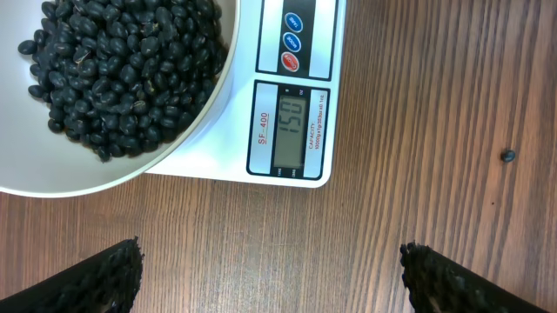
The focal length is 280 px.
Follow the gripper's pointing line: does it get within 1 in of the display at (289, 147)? yes
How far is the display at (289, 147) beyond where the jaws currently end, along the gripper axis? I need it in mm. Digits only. 116
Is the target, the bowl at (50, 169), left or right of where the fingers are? left
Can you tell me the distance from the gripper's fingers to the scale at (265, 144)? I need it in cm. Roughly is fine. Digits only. 12
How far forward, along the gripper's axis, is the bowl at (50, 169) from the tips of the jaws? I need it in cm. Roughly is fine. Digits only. 6
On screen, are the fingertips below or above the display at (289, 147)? below
